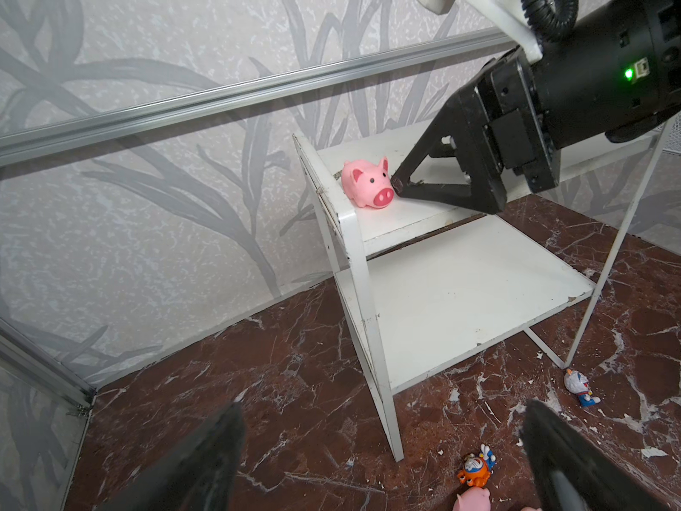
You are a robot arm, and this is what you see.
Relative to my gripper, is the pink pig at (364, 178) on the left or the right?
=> left
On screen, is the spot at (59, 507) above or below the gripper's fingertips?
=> below
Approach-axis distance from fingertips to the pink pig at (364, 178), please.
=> 14.3 centimetres
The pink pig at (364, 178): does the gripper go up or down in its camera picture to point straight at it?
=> up
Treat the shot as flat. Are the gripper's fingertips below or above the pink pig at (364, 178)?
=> below
